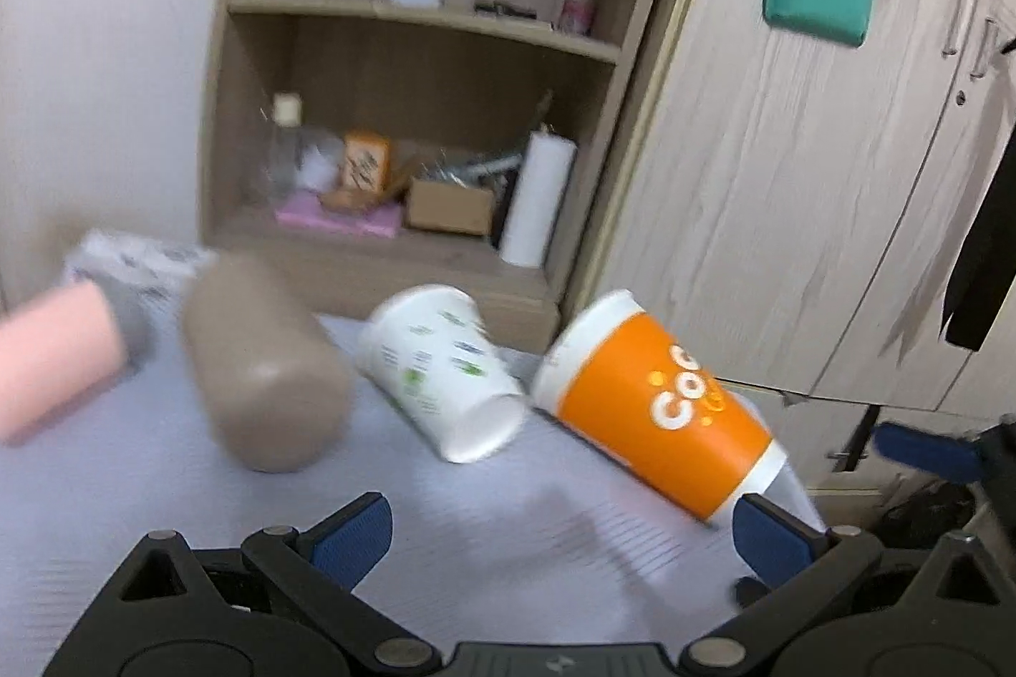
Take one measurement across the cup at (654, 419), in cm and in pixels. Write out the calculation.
True size ≈ 7.1 cm
Opposite edges: (616, 459), (705, 369)
Size in the image = √((705 − 616)² + (459 − 369)²) = 127 px
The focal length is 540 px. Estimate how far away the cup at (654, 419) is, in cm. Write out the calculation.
Distance = focal length × true size ÷ size in the image = 540 × 7.1 ÷ 127 = 30.2 cm
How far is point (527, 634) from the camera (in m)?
0.210
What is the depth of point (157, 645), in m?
0.050
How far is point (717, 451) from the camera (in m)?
0.269
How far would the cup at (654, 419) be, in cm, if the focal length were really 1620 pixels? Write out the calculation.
Distance = focal length × true size ÷ size in the image = 1620 × 7.1 ÷ 127 = 90.6 cm
